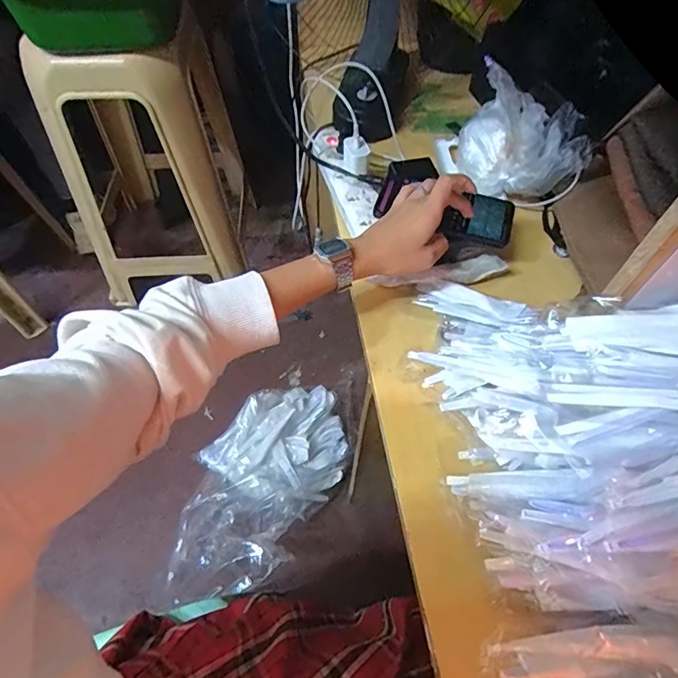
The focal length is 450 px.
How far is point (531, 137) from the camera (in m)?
0.531
